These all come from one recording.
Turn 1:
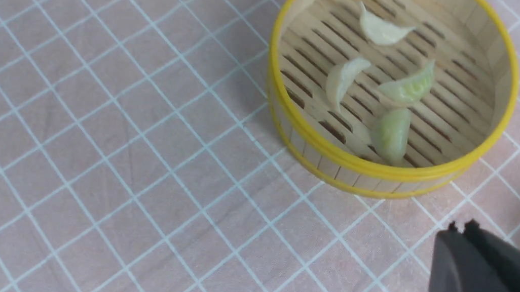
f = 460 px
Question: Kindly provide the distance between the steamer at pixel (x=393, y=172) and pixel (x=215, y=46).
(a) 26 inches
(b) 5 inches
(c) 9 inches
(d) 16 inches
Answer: (c)

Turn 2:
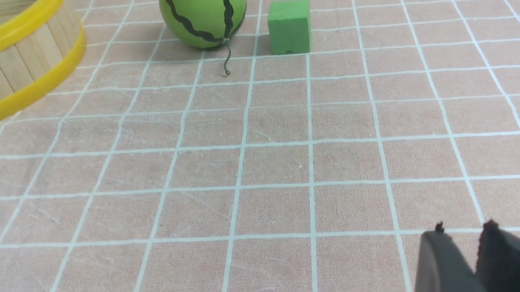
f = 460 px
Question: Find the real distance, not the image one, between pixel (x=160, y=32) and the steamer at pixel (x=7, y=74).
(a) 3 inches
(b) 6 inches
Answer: (b)

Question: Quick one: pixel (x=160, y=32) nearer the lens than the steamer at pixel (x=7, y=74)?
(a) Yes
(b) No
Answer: (b)

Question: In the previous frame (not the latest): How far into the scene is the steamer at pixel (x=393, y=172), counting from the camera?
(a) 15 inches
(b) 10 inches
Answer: (a)

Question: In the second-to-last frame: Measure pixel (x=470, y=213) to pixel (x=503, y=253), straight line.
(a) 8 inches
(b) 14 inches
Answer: (b)

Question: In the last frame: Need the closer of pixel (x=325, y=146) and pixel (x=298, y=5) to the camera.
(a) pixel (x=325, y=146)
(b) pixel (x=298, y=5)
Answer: (a)

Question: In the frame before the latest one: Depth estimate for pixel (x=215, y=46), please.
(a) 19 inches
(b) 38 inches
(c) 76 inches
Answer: (a)

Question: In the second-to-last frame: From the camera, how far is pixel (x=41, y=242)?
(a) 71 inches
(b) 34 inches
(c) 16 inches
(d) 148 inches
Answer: (c)

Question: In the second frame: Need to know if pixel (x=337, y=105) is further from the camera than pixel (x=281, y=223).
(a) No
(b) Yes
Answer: (b)

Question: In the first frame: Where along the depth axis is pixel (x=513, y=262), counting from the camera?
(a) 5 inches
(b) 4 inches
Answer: (b)

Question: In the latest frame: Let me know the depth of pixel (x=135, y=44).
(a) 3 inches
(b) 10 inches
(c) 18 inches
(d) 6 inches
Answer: (c)

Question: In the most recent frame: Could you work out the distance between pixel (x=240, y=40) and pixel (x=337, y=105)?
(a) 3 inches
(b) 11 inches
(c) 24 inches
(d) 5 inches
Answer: (d)

